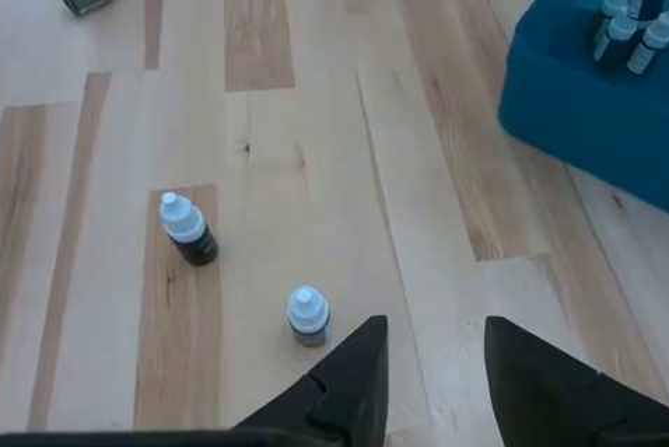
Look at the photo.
From the fingertips, the distance to the white cap at pixel (310, 308) comes to 94 millimeters.
In the photo, the small bottle at pixel (658, 35) is found to the right of the gripper.
The gripper, to aim squarely at the small bottle at pixel (658, 35), must move in the image up.
Looking down the gripper's axis, the fingertips are behind the small bottle at pixel (658, 35) by 252 millimeters.
